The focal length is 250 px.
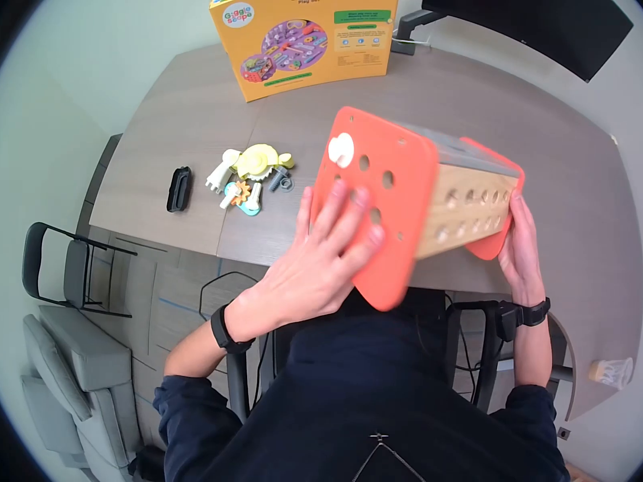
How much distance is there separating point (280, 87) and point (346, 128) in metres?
0.451

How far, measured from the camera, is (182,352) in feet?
0.939

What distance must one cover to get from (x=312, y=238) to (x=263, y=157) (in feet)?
0.975

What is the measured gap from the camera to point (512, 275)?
0.284m

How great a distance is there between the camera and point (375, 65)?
1.710ft

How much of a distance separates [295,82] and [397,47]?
0.387 meters

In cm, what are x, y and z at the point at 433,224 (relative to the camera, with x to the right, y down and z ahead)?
(9.6, -1.4, 19.5)

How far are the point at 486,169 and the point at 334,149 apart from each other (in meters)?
0.165

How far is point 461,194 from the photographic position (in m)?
0.198

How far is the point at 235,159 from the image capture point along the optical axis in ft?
1.602

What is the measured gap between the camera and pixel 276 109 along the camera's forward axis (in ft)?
1.833

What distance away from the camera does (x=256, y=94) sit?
55.4 centimetres

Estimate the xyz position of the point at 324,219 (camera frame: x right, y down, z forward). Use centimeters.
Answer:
(0.3, -2.2, 24.8)

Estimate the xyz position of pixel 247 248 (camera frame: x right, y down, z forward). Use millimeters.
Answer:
(-150, 16, 486)

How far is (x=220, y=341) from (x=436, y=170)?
0.297 m

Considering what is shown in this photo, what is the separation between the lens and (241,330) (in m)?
0.276

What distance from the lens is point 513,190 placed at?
26.1cm
